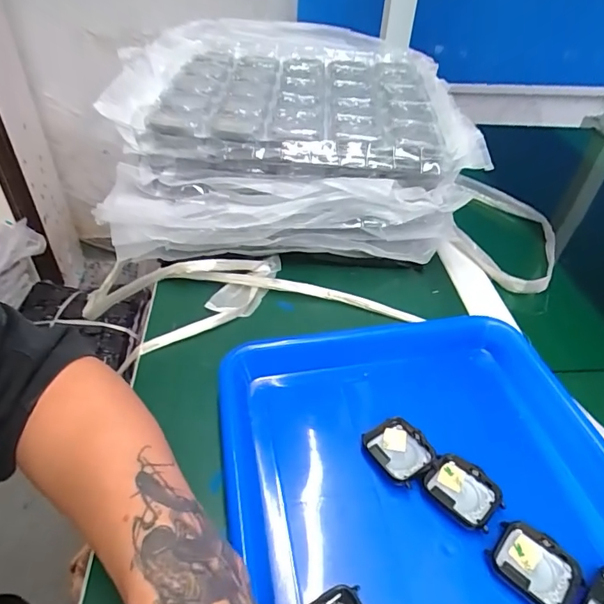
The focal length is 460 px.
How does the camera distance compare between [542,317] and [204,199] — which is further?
[542,317]

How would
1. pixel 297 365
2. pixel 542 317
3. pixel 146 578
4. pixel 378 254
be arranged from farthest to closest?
pixel 542 317 → pixel 378 254 → pixel 297 365 → pixel 146 578

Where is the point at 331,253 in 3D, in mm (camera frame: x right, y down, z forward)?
(30, -50, 476)

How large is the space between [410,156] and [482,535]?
303mm

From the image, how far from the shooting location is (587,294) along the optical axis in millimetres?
1034

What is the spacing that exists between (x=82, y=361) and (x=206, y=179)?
8.10 inches

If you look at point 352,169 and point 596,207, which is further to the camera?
point 596,207

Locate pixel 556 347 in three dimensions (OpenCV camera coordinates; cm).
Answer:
(61.1, 10.9, 110.2)

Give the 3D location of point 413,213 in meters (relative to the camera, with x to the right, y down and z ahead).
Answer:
(0.107, -0.085, 0.441)

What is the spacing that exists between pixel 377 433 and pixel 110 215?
311 millimetres

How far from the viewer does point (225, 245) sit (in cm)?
45.9

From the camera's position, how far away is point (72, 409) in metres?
0.265

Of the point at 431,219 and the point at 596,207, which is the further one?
the point at 596,207

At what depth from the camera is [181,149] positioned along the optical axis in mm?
419

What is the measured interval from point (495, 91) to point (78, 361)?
1412mm

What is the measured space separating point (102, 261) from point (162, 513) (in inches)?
63.46

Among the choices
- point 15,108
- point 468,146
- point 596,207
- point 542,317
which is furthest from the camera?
point 15,108

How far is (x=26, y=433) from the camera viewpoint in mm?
276

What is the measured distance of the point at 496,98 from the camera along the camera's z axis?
4.484ft

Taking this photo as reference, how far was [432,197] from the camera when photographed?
0.438 metres

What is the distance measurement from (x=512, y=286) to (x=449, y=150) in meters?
0.159

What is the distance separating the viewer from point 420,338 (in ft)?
1.263

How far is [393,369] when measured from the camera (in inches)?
15.25
